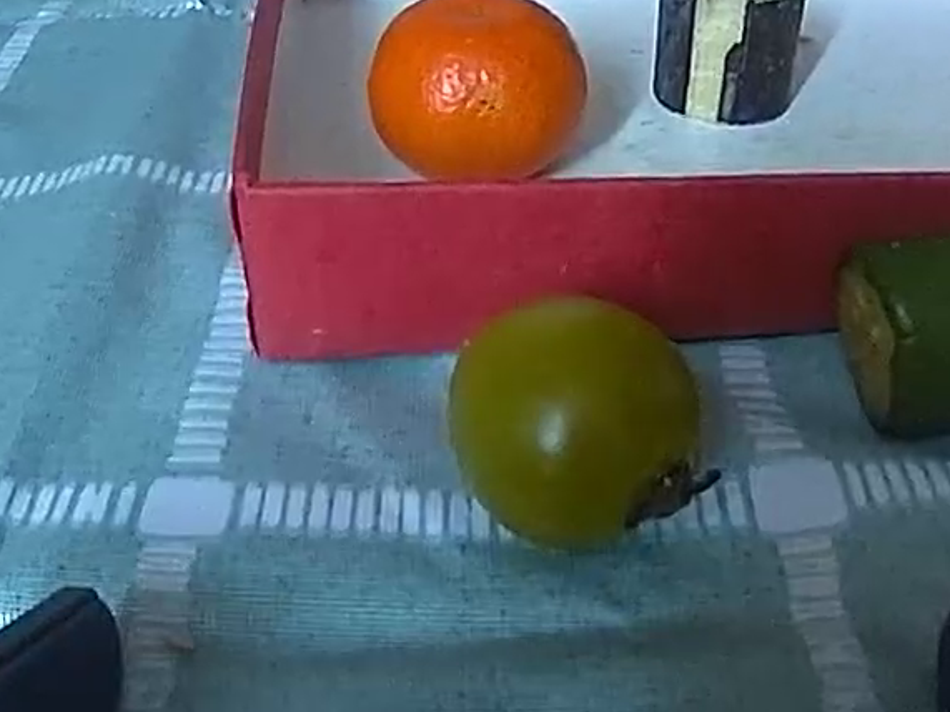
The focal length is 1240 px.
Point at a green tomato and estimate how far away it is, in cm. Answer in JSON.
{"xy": [569, 406], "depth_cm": 15.9}
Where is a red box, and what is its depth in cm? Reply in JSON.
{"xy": [709, 227], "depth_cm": 19.8}
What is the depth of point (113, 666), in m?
0.140
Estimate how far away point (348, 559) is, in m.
0.171
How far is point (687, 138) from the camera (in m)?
0.278
